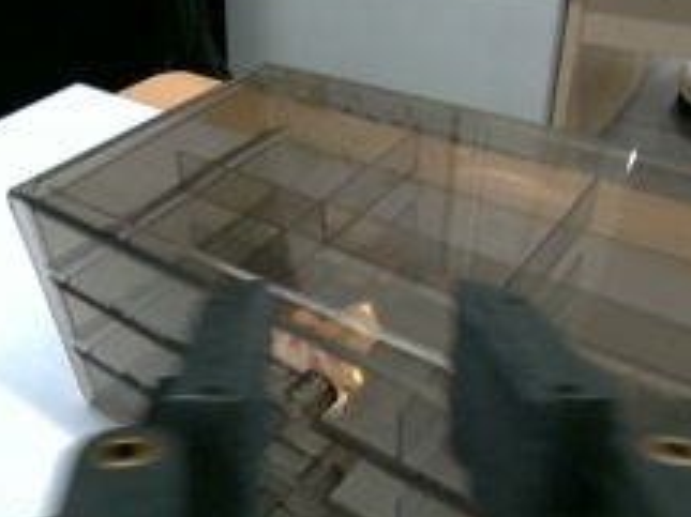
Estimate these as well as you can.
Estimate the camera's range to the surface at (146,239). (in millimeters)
roughly 203mm
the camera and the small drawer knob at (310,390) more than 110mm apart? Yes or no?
yes
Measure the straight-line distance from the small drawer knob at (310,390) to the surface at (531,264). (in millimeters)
roughly 121mm
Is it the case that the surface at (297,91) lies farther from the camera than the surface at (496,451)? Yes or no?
yes
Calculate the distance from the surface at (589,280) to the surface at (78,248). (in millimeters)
roughly 179mm
